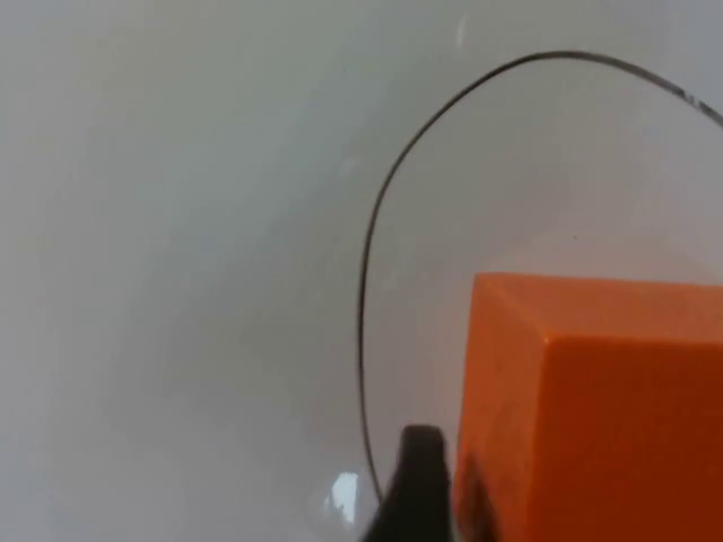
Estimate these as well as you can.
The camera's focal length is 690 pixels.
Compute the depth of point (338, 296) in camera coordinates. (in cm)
13.9
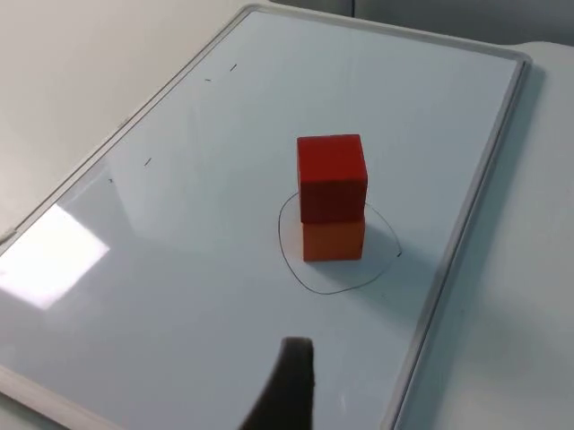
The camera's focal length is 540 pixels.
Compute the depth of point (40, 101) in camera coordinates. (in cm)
66.9
